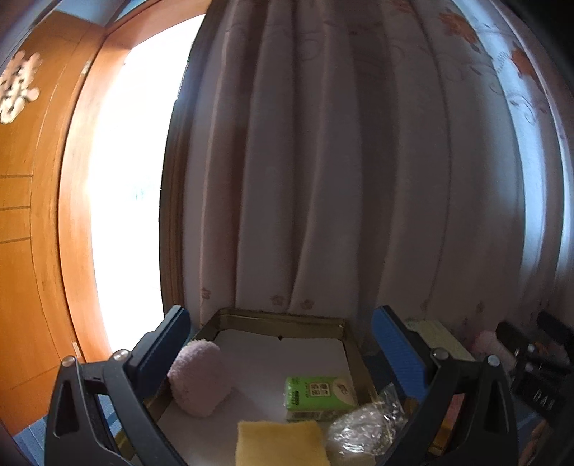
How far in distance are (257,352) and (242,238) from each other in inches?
6.13

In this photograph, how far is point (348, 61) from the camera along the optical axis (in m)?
0.208

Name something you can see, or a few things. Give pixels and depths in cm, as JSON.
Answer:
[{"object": "gold tray", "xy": [283, 317], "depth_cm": 30.8}]

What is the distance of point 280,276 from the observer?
29.2cm

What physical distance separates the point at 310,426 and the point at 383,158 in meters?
0.293

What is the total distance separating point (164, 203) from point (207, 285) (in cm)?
18.2

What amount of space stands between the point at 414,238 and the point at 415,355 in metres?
0.235

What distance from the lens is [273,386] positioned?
0.214 metres

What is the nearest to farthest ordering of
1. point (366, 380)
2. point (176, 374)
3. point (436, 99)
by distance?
1. point (176, 374)
2. point (366, 380)
3. point (436, 99)

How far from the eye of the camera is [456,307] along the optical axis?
0.261 meters

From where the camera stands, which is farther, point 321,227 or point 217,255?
point 217,255

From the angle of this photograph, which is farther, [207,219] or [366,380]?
[207,219]

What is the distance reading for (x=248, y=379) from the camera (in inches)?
8.64

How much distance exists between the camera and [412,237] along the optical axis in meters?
0.252

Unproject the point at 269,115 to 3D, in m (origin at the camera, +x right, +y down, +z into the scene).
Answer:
(-0.015, -0.161, 0.238)

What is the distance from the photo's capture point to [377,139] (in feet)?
0.772

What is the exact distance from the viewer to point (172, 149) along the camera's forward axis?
342 millimetres

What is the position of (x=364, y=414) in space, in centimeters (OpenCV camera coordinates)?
(6.6, 13.4, 12.6)
